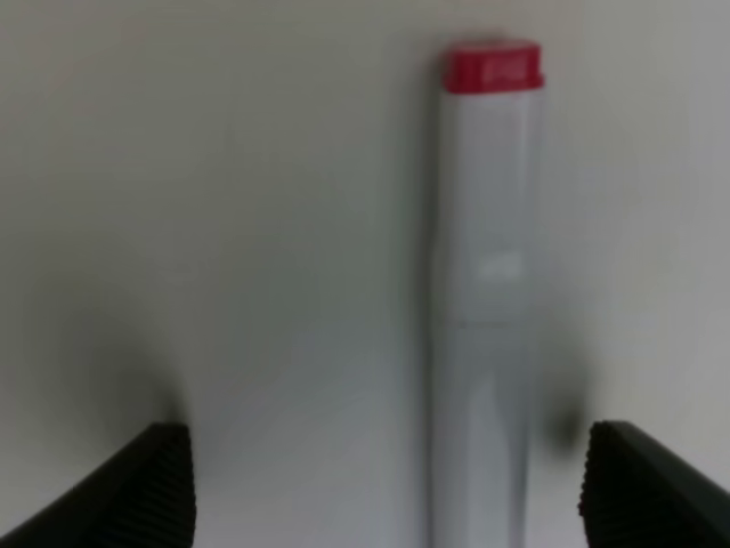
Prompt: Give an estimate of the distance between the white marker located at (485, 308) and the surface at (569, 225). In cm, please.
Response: 1.7 cm.

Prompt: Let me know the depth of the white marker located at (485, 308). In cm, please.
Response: 10.5 cm.

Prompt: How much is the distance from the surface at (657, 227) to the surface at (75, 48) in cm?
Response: 8.5 cm.

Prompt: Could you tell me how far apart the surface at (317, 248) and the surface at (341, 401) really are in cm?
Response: 2.8 cm.

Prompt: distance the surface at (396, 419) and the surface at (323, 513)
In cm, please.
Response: 2.4 cm.

